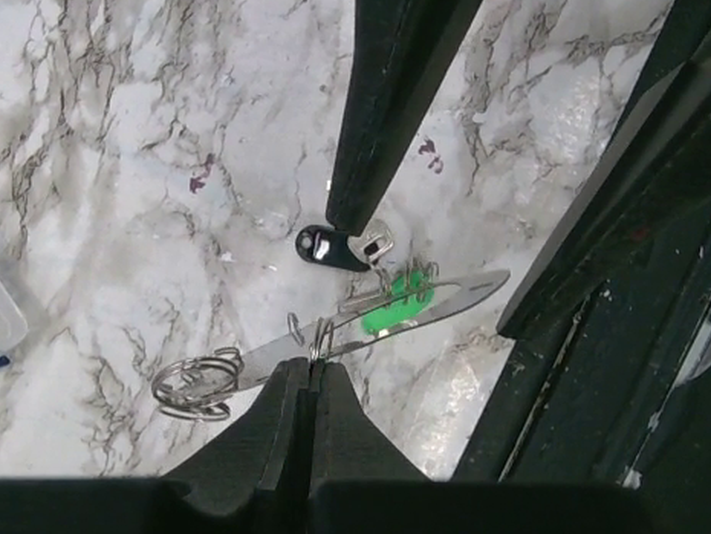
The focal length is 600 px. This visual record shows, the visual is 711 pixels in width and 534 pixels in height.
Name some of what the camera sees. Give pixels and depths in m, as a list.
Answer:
- silver strip [459,299]: 0.350 m

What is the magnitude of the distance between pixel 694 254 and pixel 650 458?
12.2 centimetres

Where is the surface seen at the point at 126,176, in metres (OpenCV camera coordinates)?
(-0.135, -0.053, 0.353)

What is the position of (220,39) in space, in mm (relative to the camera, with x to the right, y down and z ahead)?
(-77, -130, 348)

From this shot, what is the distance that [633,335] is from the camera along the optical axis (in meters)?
0.350

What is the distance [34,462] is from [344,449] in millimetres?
353

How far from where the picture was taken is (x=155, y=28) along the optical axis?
1.144ft

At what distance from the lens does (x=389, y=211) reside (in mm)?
350

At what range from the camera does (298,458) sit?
8.9cm

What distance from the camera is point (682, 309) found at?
348 millimetres

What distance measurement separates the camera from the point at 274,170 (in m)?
0.350

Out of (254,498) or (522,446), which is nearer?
(254,498)

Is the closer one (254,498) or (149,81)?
(254,498)

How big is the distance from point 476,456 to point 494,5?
26.1 cm

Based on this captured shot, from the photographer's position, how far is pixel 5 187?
355 mm

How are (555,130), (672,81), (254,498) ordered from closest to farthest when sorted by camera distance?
1. (254,498)
2. (672,81)
3. (555,130)

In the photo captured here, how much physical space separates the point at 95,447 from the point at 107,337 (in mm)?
70

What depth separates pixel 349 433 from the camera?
94 mm
